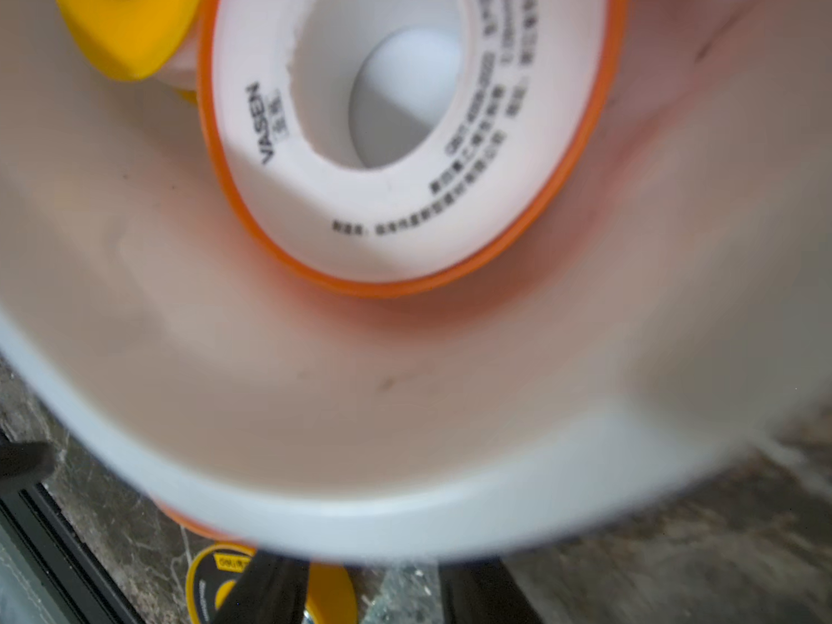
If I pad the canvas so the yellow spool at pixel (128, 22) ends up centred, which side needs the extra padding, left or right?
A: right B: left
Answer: B: left
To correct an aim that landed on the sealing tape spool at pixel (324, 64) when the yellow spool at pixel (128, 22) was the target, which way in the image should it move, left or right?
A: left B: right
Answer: A: left
